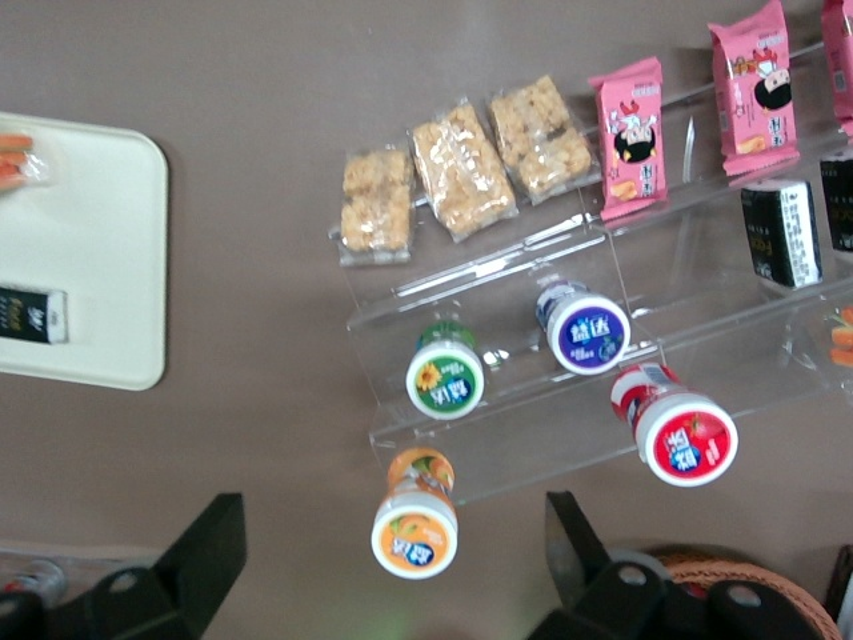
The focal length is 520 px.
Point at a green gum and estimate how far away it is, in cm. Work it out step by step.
Location: (445, 372)
Edge pixels: (408, 368), (481, 368)
Apparent size = 481 - 408 = 73 px
Actual size ~ 5.2 cm
Depth = focal length * actual size / apparent size = 520 * 5.2 / 73 = 37.0 cm
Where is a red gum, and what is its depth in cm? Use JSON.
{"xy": [679, 428], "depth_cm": 30.3}
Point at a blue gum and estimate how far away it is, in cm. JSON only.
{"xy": [588, 330], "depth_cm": 35.3}
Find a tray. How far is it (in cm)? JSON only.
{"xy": [105, 267], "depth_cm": 53.1}
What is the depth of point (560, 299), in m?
0.383
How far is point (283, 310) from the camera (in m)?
0.536
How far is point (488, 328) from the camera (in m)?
0.531
